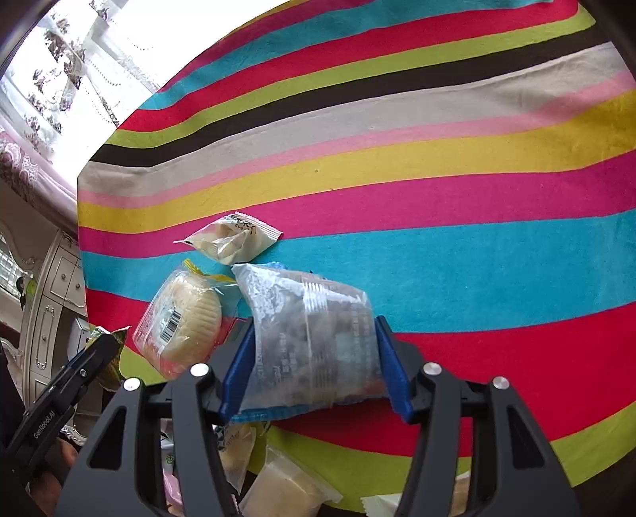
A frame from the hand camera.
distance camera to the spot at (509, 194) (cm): 12.2
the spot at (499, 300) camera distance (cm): 10.4
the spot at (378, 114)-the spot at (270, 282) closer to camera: spot at (270, 282)
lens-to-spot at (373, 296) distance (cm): 13.9
